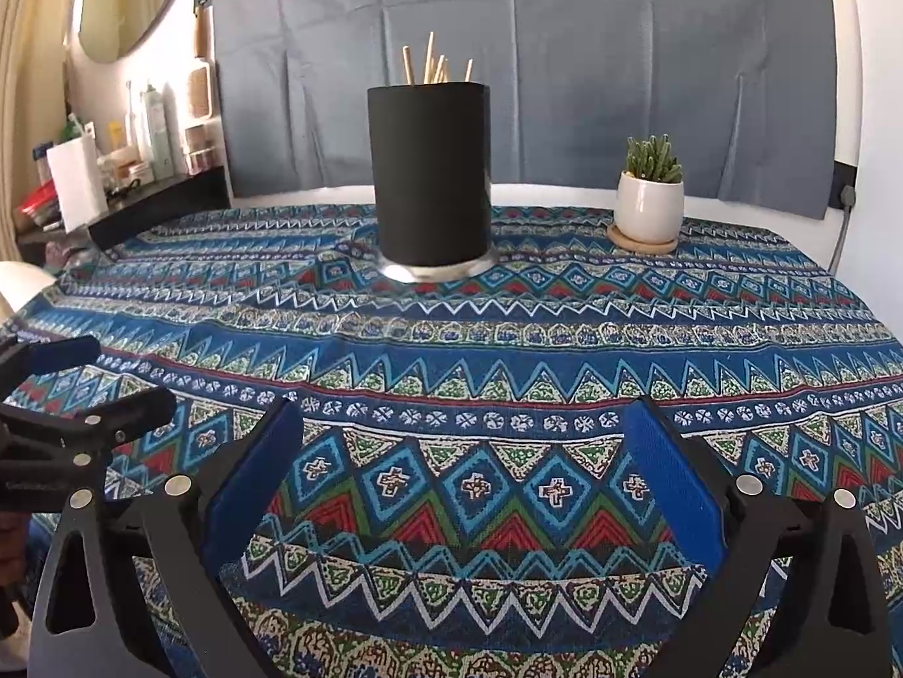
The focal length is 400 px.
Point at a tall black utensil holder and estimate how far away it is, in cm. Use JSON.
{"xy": [428, 132], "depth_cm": 29.2}
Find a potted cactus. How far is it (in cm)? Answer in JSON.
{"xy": [648, 211], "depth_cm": 37.3}
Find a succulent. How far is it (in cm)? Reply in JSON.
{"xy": [648, 159], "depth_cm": 36.9}
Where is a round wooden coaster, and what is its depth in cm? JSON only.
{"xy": [616, 235], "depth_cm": 40.9}
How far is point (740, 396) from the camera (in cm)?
19.0
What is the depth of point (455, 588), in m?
0.115
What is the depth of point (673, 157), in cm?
37.6
